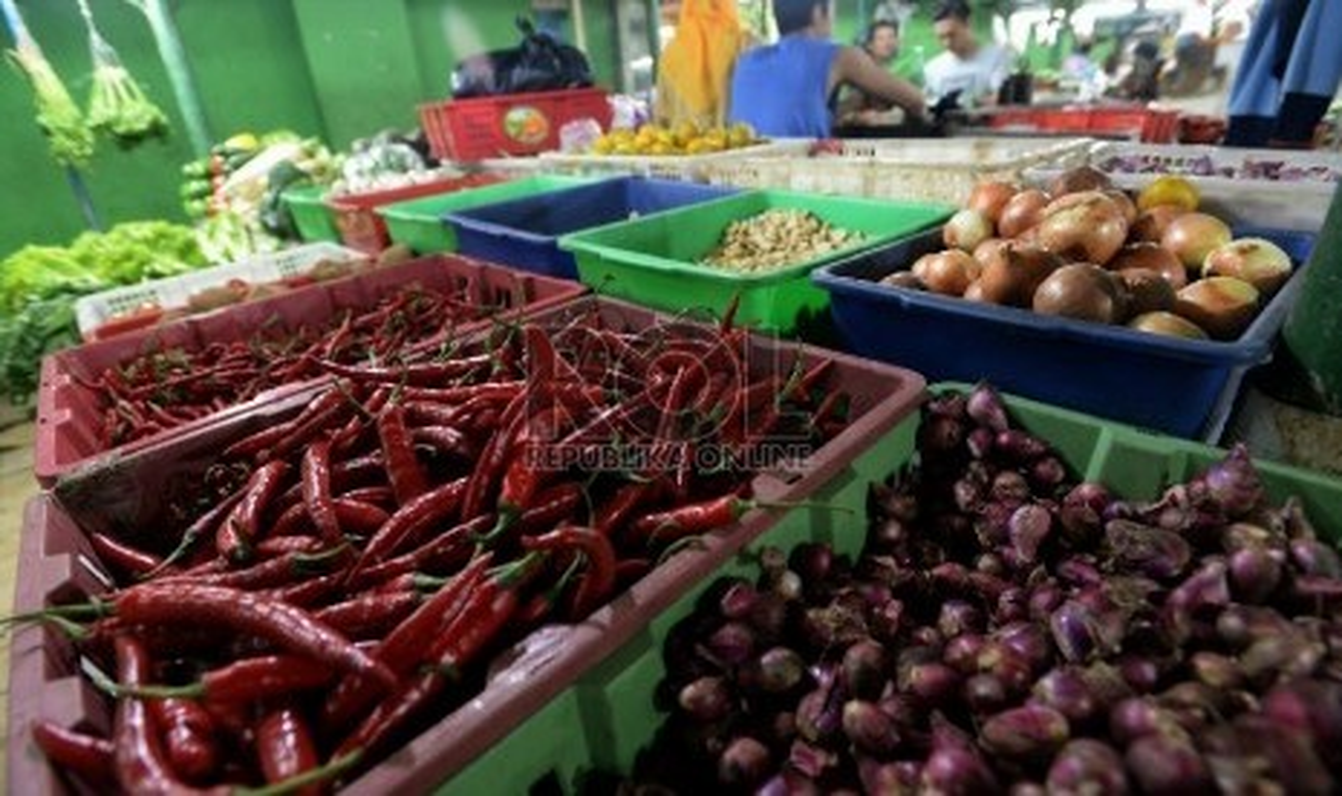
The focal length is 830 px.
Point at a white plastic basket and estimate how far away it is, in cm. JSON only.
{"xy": [904, 165], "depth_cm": 93.6}
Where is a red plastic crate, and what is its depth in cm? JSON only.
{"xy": [246, 321], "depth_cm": 97.6}
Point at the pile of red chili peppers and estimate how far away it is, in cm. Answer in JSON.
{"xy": [272, 361], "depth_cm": 83.9}
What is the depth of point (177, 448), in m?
0.643
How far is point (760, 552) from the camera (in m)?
0.527
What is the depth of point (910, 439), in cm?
62.6
